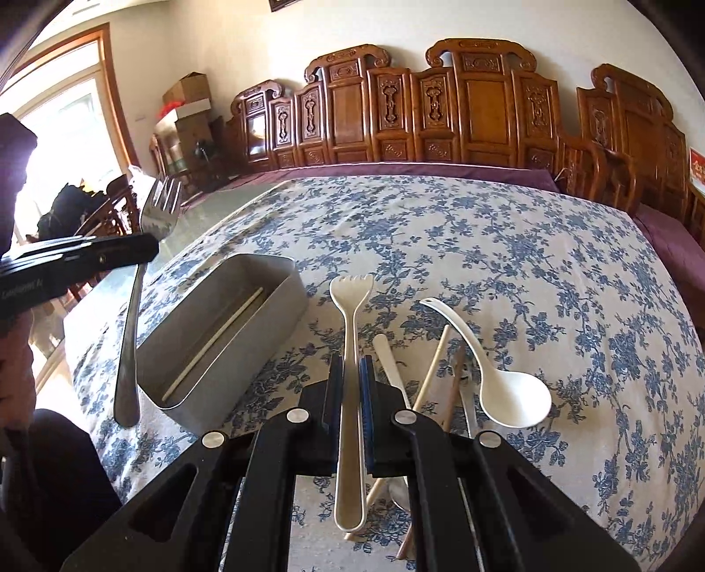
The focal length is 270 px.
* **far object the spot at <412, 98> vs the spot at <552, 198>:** the spot at <412, 98>
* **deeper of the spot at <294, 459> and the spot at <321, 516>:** the spot at <321, 516>
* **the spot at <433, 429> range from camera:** 7.2 centimeters
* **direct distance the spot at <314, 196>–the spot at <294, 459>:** 62.1 centimeters
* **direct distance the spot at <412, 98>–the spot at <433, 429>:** 138.5 centimeters
